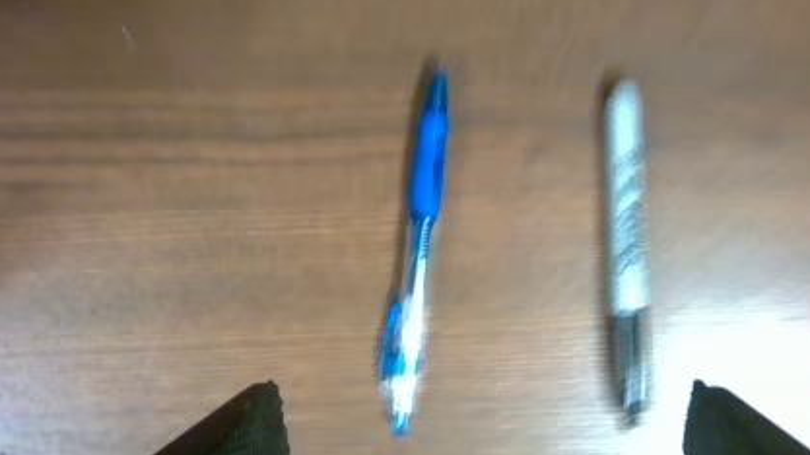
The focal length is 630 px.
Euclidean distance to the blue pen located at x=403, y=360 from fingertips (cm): 16.4
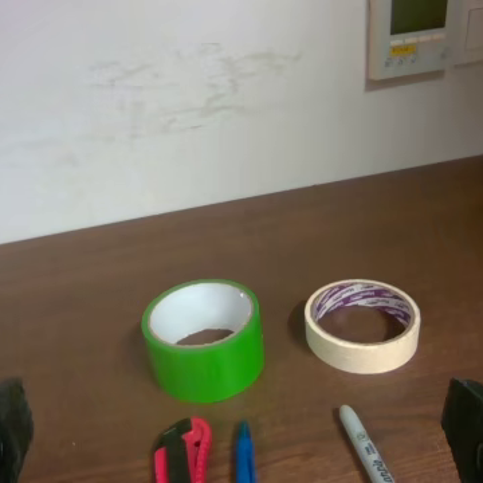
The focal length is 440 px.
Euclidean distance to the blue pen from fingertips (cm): 19.6
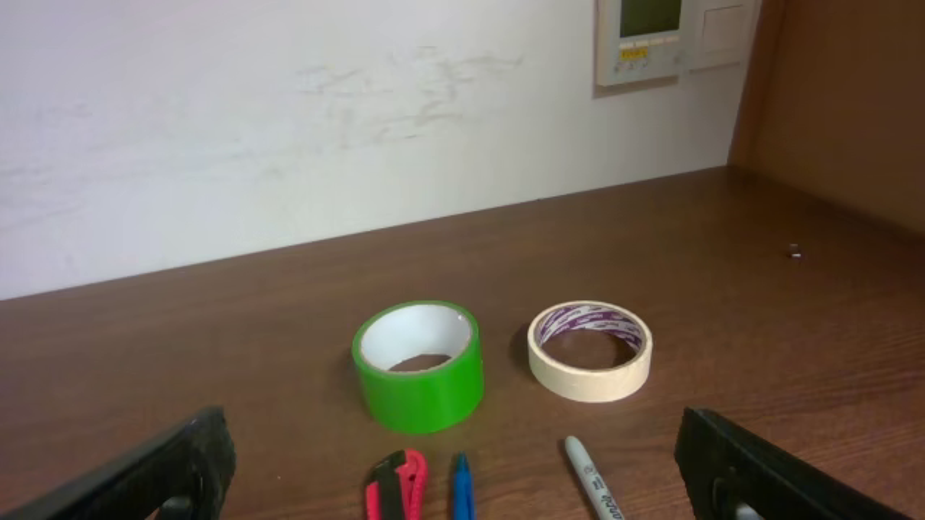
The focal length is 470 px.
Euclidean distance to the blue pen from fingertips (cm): 19.6
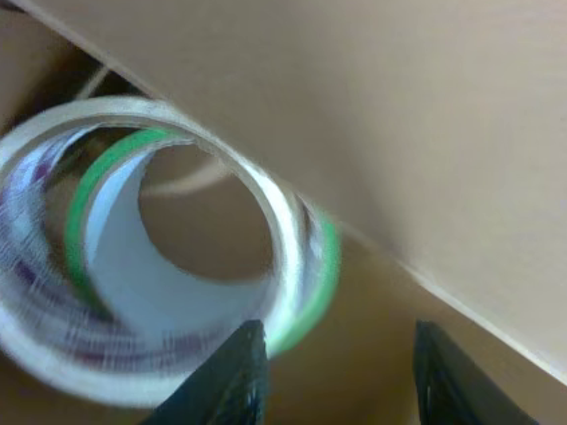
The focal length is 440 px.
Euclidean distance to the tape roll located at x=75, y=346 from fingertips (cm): 10.0
